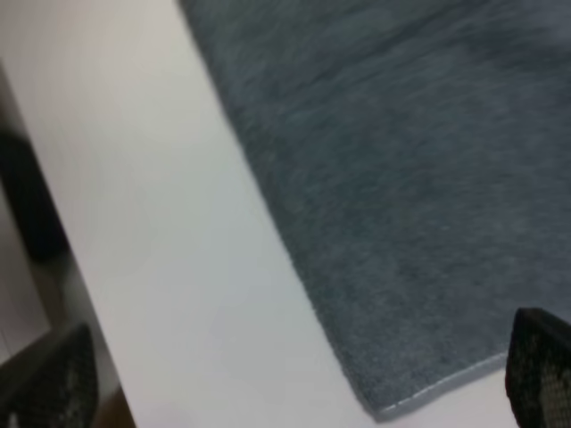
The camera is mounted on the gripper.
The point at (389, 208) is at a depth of 256 mm.
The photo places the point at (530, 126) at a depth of 255 mm.
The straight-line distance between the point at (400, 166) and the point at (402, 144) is 10 mm.
